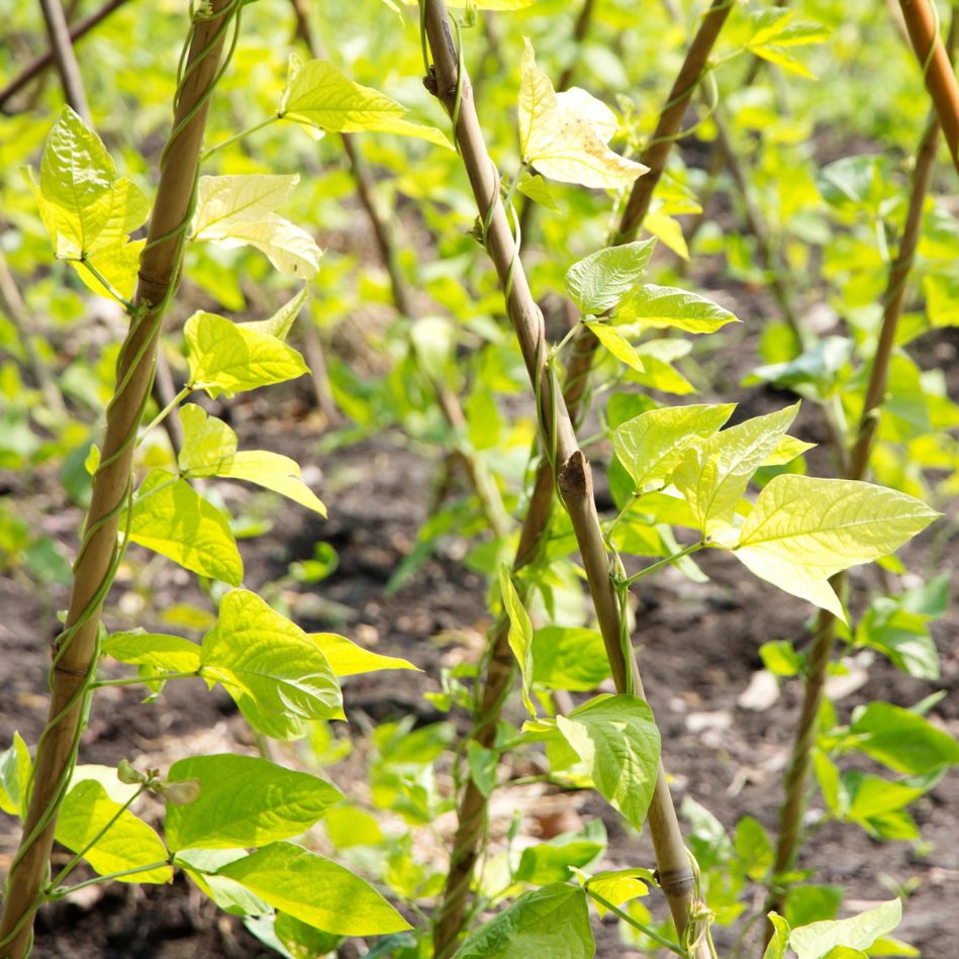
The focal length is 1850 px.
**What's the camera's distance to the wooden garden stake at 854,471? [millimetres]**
1362 mm

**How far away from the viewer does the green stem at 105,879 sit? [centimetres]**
93.2 cm

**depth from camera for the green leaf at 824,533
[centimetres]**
90.0 cm

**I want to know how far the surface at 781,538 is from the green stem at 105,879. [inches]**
15.0 in

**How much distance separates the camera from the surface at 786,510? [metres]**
0.906 m

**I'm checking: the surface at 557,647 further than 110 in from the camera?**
no

